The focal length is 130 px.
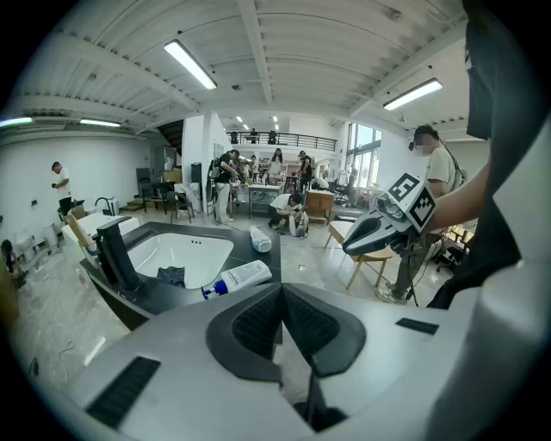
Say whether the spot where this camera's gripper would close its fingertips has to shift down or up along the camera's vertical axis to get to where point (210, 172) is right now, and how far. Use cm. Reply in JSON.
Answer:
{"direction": "up", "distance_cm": 99.2}

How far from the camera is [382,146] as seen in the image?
125.31 inches

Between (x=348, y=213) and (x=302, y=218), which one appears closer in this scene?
(x=302, y=218)

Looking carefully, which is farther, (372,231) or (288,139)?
(288,139)

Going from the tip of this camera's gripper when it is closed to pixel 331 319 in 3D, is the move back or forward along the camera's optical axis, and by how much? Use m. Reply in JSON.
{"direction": "back", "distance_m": 0.055}

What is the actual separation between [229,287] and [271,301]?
22.1cm

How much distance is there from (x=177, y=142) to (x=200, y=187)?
88.26 inches

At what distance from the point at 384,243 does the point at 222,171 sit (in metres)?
2.613

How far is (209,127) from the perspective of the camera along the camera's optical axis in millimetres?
2623

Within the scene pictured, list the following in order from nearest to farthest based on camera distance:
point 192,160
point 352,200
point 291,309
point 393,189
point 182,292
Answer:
point 291,309 < point 393,189 < point 182,292 < point 192,160 < point 352,200

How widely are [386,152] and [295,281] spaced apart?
15.016 ft

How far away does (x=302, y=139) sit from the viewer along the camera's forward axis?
405.8 cm

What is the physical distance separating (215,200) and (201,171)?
1.358 m

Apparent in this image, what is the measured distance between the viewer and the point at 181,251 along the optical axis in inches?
20.76

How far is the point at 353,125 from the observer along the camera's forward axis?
142.78 inches

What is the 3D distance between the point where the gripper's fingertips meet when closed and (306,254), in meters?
1.823

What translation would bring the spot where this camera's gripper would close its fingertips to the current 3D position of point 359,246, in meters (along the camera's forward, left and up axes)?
(0.110, -0.146, 0.004)

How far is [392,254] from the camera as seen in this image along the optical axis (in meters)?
1.014

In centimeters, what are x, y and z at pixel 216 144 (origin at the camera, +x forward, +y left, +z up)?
(317.2, 173.0, 215.5)

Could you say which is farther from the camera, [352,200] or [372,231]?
[352,200]

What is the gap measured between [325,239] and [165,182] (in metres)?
4.342

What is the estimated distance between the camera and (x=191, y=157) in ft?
10.518

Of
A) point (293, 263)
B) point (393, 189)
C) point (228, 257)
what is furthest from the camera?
point (293, 263)

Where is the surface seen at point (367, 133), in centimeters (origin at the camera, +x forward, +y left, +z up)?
(361.3, -319.3, 310.6)

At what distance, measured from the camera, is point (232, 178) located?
2471mm

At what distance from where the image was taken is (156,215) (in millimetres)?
2716

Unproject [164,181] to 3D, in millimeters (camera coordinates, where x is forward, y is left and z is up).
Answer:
(3052, 3375, 1165)
